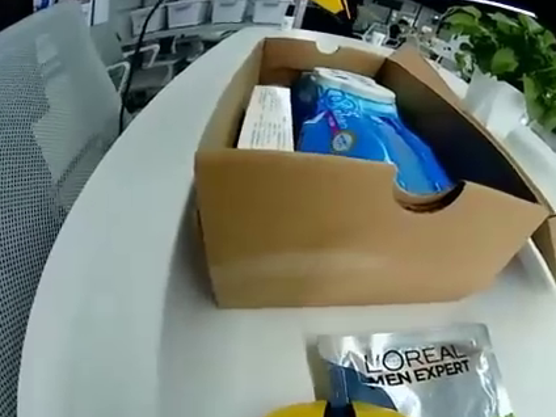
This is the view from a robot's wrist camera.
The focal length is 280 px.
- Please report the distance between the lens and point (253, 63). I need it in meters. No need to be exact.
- Around 0.23 meters
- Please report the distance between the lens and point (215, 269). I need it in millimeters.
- Around 108 millimeters
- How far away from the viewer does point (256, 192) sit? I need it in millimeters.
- Around 84 millimeters
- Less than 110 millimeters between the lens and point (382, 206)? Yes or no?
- Yes
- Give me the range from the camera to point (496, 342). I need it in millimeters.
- Around 122 millimeters
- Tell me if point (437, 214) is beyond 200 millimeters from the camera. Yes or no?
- No
